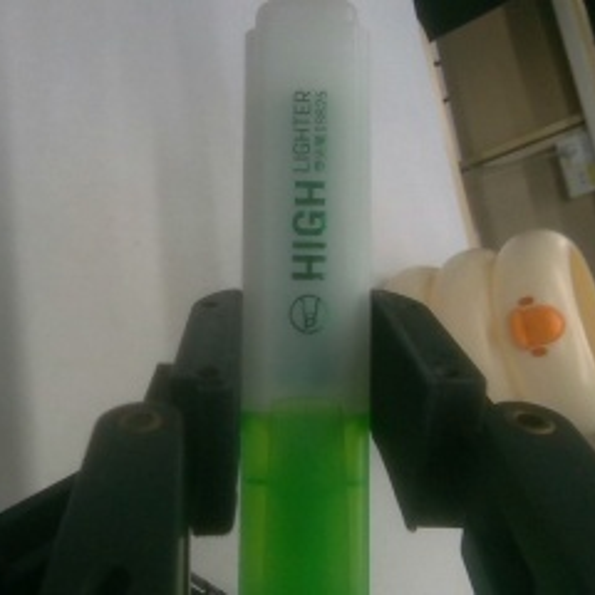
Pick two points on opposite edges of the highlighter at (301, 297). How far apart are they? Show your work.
True span ≈ 1.9 cm
Opposite edges: (247, 297), (369, 298)
Span in pixels = √((369 - 247)² + (298 - 297)²) = 122 px
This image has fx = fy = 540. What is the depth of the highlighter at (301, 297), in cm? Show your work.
Depth = focal length · true span / span in pixels = 540 · 1.9 / 122 = 8.4 cm
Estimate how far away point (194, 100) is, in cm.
22.6
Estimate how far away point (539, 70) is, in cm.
156.8
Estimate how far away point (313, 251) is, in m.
0.08
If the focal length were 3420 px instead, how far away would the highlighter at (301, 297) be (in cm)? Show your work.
Depth = focal length · true span / span in pixels = 3420 · 1.9 / 122 = 53.3 cm
